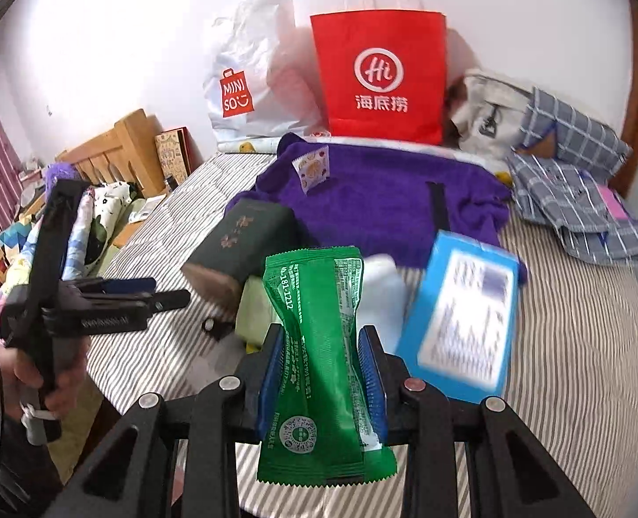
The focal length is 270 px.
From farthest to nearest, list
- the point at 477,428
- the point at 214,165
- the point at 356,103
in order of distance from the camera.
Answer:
the point at 214,165 > the point at 356,103 > the point at 477,428

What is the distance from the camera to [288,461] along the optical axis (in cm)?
7.1

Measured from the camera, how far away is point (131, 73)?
2.108ft

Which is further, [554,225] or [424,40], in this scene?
[424,40]

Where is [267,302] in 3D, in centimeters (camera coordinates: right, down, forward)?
(-4.3, 3.7, 22.3)

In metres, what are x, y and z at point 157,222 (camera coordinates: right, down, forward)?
(-0.300, -0.068, 0.440)

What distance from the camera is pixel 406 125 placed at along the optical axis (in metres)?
0.442

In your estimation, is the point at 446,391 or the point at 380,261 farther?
the point at 380,261

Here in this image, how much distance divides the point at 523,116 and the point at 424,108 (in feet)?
0.597

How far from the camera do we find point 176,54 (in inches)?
22.08

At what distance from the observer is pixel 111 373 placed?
9.74 inches

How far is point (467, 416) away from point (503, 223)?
300 mm

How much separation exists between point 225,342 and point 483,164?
0.446m

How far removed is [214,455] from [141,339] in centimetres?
31.2

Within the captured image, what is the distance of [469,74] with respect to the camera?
33.9cm

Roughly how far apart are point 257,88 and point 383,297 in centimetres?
44.4

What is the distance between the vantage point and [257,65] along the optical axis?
402mm

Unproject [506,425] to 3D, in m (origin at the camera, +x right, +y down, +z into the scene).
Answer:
(0.050, 0.044, 0.050)

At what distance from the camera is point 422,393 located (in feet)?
0.220

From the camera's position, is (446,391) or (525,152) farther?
(525,152)

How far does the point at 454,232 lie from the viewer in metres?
0.312

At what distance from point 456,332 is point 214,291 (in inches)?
8.72

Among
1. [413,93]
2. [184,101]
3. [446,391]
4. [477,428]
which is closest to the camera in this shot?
[477,428]
